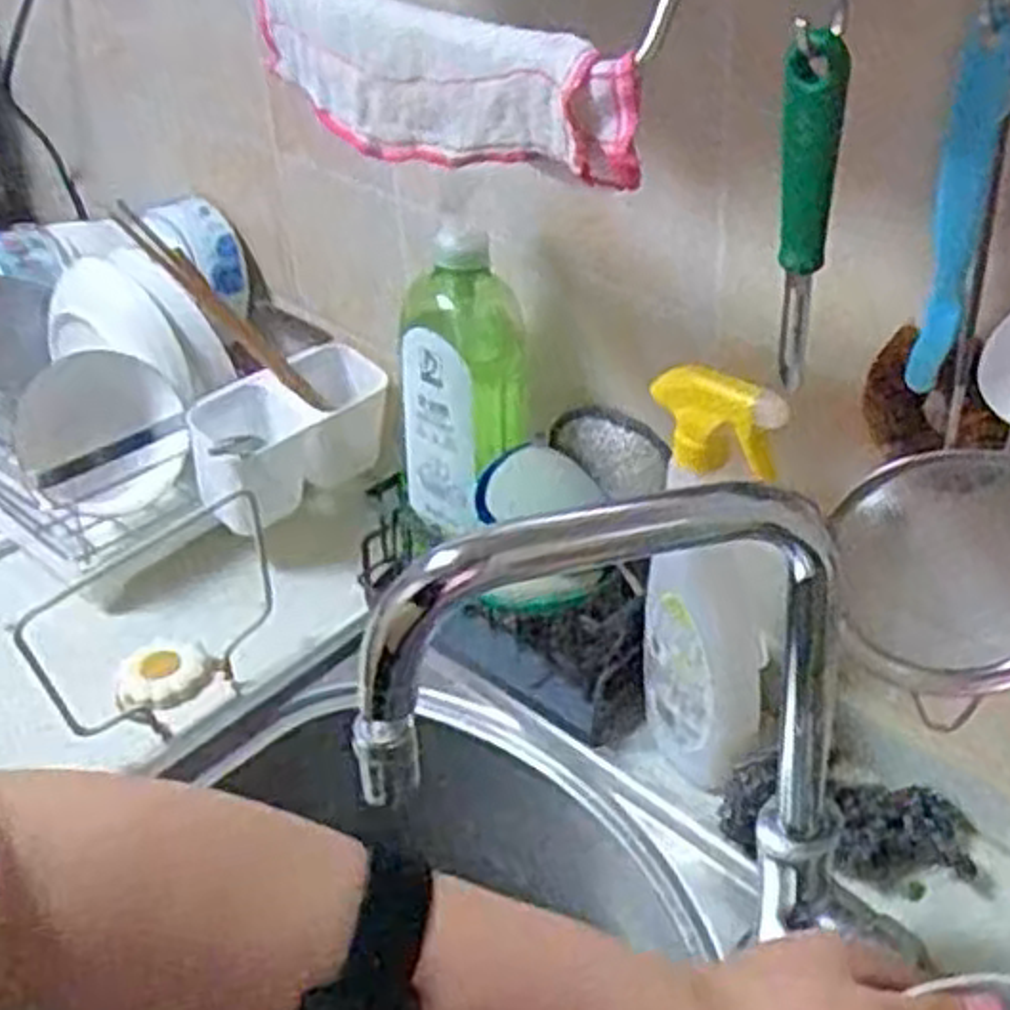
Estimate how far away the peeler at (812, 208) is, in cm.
51.4
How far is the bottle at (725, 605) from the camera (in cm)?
71.0
